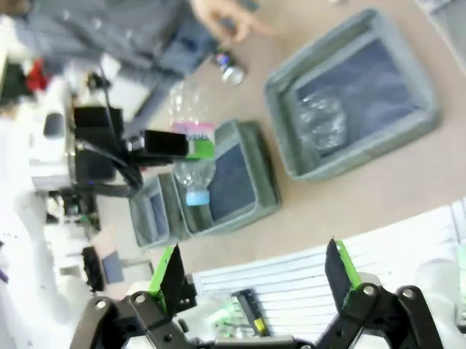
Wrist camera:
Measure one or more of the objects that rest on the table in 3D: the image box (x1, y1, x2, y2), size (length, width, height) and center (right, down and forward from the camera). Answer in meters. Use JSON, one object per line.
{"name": "gray fabric bin", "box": [265, 9, 440, 180], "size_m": [0.289, 0.233, 0.084], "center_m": [0.196, -0.135, 0.425]}

